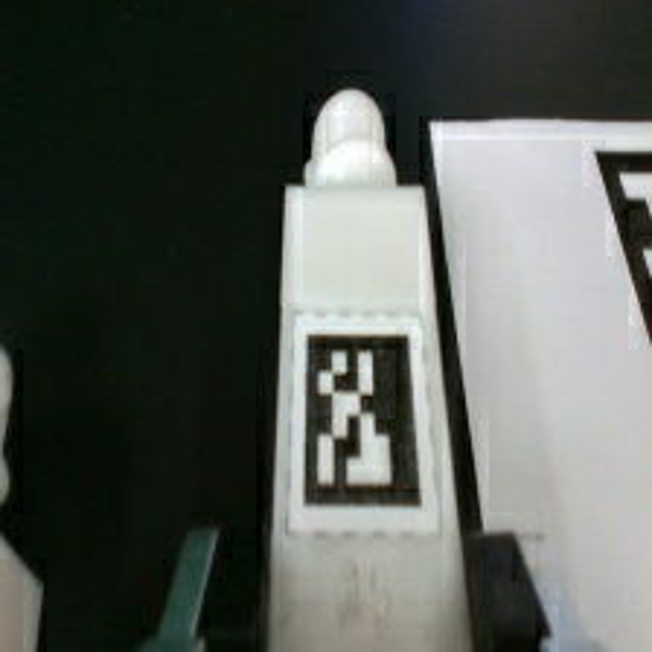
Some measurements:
**How far into the scene is the spot at pixel (x=554, y=420), counting from the camera?**
11.4 cm from the camera.

**how far is it the spot at pixel (x=50, y=275) to the spot at pixel (x=263, y=45)**
8.2 cm

**Ranking the spot at pixel (x=144, y=446) and the spot at pixel (x=91, y=155) by distance from the camera, which comes out farther?**
The spot at pixel (x=91, y=155) is the more distant one.

**At what distance from the camera does the spot at pixel (x=50, y=275) appear?**
It's roughly 12.9 cm from the lens.

**So how far away from us is the spot at pixel (x=50, y=82) in this picture?**
It's roughly 15.8 cm from the lens.

**what depth is the spot at pixel (x=263, y=45) at**
It's about 16.6 cm away.

**Camera-to-spot at pixel (x=452, y=187) range?**
Depth: 14.2 cm.

**Measure the spot at pixel (x=144, y=446) to the spot at pixel (x=452, y=187), straight line.**
About 9.7 cm apart.

